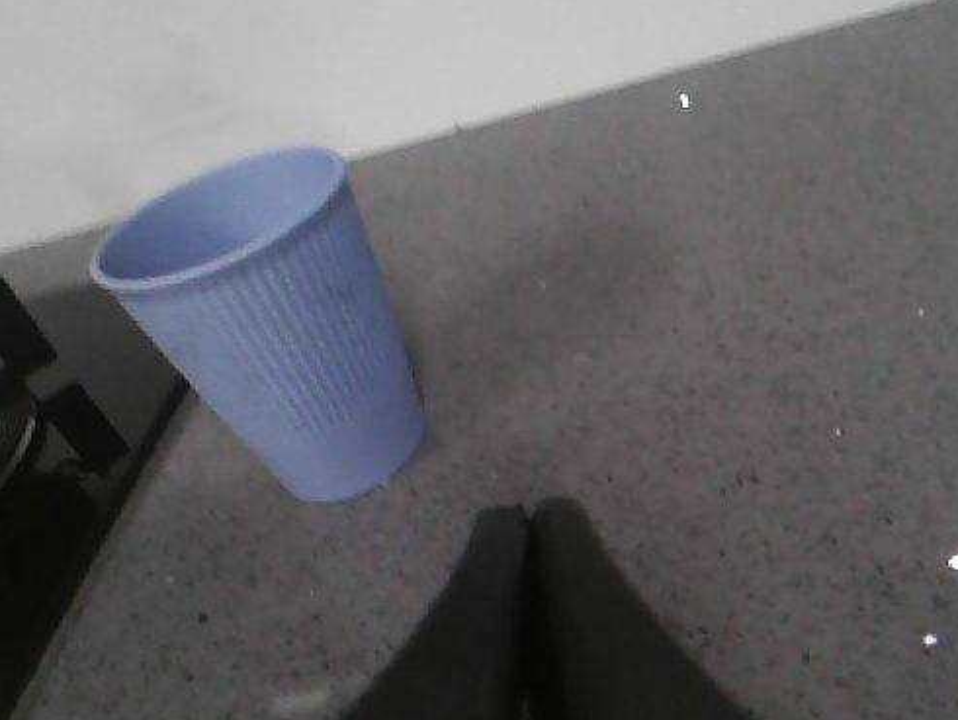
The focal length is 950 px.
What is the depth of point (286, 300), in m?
0.277
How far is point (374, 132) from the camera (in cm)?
59.5
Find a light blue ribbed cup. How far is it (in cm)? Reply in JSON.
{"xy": [245, 270], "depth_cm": 26.5}
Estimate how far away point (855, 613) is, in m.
0.240
